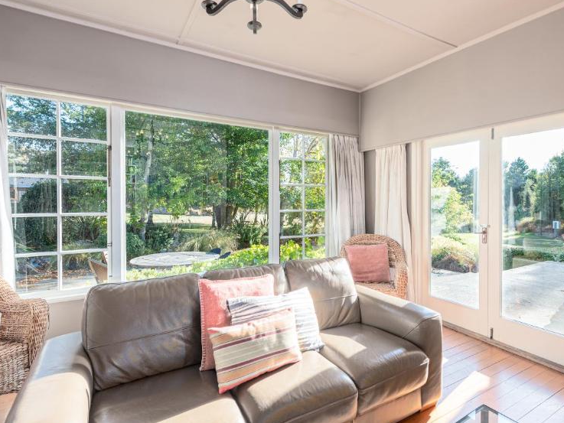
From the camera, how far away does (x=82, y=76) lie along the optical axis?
271 centimetres

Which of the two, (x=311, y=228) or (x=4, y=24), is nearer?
(x=4, y=24)

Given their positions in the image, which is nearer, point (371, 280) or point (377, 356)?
point (377, 356)

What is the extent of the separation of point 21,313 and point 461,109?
148 inches

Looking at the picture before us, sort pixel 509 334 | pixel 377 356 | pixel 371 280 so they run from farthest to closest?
pixel 371 280 → pixel 509 334 → pixel 377 356

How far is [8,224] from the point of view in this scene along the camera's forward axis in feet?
8.29

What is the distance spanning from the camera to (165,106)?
119 inches

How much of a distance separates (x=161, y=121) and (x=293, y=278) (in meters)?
1.98

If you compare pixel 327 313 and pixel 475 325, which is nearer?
pixel 327 313

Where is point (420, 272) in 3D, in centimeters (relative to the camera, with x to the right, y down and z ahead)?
(154, 67, 352)

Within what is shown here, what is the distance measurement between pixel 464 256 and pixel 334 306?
5.45ft

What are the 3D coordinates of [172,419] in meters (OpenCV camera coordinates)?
(-0.44, 0.85, 1.39)

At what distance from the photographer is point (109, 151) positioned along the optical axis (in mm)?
2930

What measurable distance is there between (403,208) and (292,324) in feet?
7.48

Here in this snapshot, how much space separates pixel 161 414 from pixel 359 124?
3.70m

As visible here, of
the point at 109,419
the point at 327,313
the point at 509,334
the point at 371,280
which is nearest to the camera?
the point at 109,419

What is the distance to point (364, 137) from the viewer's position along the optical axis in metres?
4.09

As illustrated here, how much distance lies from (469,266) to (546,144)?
1272mm

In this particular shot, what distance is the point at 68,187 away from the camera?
280 centimetres

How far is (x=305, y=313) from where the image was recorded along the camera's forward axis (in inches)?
79.0

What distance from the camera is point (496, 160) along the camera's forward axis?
2.80m

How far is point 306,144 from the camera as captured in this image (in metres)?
3.94

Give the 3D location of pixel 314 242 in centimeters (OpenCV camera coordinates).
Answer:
(41, 38, 401)
